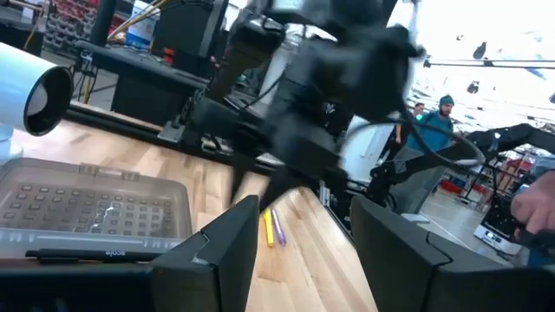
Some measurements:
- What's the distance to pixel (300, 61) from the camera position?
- 26.8 centimeters
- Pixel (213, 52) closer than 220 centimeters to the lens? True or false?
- true
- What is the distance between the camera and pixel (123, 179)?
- 45.0 centimeters
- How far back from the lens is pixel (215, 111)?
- 26.4 centimeters
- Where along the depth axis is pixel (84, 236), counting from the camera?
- 29.4 centimeters
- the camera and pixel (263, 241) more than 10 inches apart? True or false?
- true
